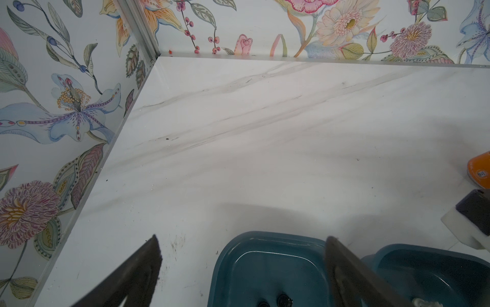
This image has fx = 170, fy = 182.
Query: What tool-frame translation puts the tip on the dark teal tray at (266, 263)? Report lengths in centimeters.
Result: 3.6 to the right, then 16.2 down, then 9.1 forward
